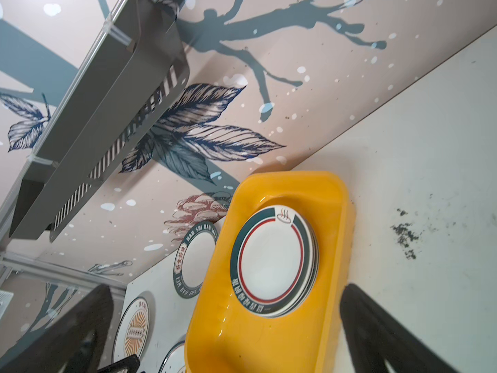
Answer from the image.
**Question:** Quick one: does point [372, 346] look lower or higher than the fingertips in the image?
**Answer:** Lower.

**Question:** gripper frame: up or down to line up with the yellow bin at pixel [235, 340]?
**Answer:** Down.

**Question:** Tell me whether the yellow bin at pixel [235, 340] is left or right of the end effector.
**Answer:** Right.

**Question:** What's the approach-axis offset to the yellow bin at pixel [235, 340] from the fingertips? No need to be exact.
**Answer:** Around 18 cm.

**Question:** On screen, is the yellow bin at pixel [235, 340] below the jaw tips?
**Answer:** Yes.

